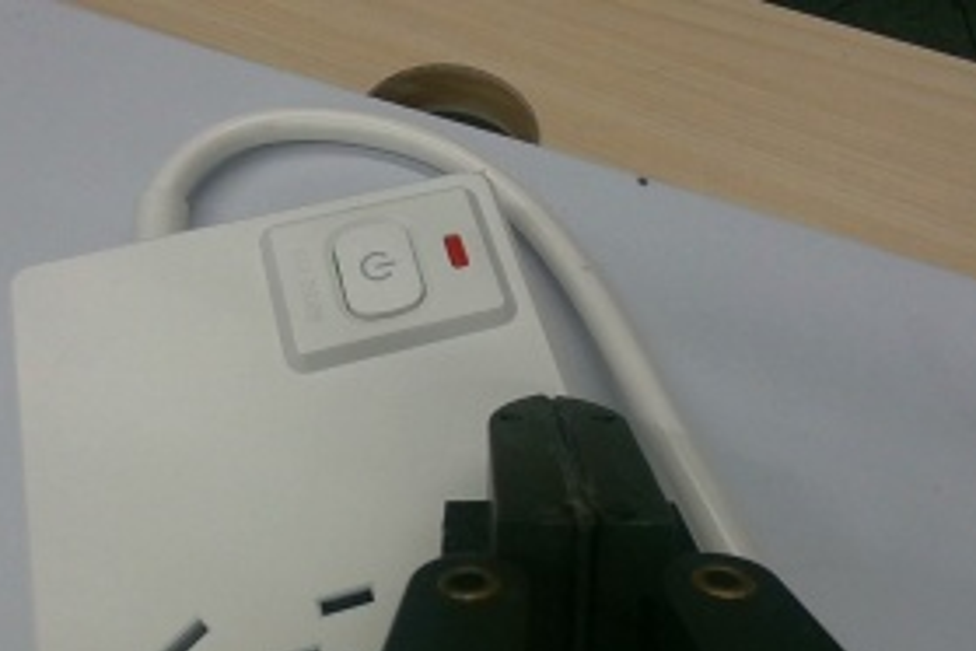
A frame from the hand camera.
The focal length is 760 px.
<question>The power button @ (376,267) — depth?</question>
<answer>128 millimetres</answer>
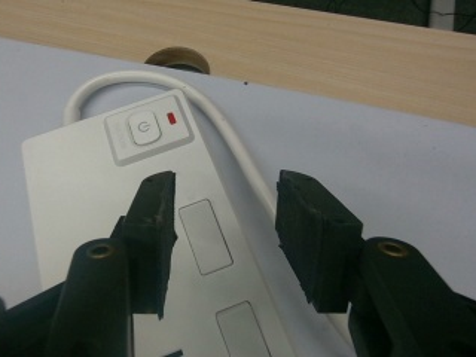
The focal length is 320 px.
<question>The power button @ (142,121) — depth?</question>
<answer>155 millimetres</answer>
